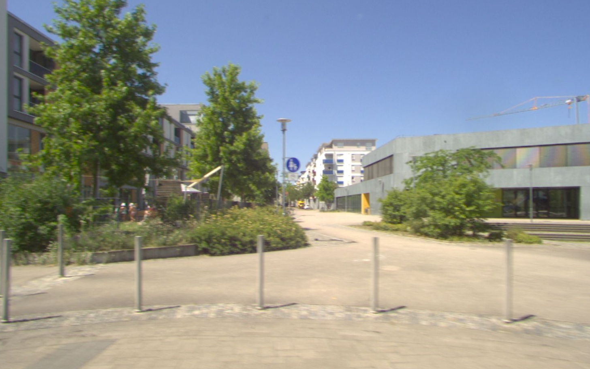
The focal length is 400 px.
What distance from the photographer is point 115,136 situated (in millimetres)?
12611

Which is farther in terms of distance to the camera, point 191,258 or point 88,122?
point 88,122

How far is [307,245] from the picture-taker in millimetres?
13776

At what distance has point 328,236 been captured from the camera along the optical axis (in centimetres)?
1799

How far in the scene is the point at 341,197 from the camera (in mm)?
78793

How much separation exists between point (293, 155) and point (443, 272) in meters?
9.06

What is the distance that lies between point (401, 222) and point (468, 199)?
7.66 meters

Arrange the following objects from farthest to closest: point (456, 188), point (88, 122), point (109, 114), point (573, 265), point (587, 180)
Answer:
point (587, 180)
point (456, 188)
point (88, 122)
point (109, 114)
point (573, 265)

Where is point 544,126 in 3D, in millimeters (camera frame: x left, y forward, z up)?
(-23089, 36481, 5121)

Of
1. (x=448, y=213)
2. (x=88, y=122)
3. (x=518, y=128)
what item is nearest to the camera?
(x=88, y=122)

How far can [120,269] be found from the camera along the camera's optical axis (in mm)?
7954

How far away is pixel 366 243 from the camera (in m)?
14.1

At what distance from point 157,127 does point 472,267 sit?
32.1 ft

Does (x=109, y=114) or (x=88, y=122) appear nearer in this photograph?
(x=109, y=114)

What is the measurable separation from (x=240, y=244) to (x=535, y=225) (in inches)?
1139

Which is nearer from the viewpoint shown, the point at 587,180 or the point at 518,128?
the point at 587,180

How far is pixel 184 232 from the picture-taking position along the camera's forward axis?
1114 centimetres

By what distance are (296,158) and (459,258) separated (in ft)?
25.6

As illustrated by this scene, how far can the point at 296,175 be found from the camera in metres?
15.8

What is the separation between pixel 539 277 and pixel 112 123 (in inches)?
468

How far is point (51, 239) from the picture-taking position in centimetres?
961

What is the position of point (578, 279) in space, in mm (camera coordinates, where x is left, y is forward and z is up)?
(-5332, 7318, -1705)

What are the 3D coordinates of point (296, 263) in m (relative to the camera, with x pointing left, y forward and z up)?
(-0.04, 8.87, -1.71)
